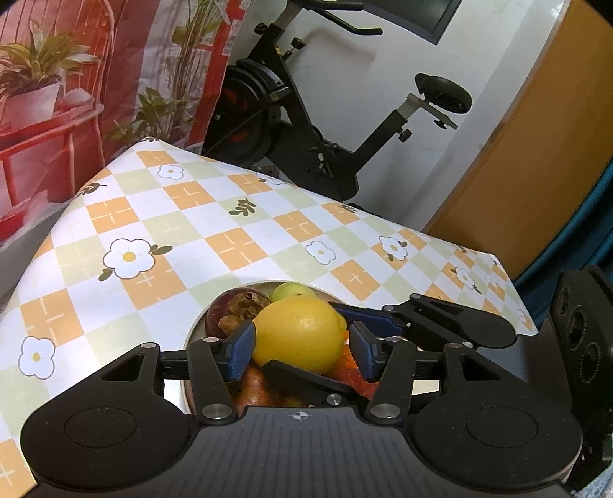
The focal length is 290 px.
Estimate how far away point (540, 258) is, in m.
0.600
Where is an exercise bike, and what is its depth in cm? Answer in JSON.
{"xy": [248, 130], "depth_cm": 108.0}
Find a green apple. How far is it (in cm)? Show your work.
Location: (292, 286)
Opposite edges: (272, 292), (310, 288)
Apparent size = √((310 - 272)² + (292 - 288)²) = 38 px
Real size ≈ 3.6 cm
Depth = focal length × real size / apparent size = 290 × 3.6 / 38 = 27.5 cm
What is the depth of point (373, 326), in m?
0.187
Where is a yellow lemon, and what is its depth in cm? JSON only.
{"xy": [299, 331], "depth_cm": 15.3}
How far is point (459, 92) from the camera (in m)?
0.665
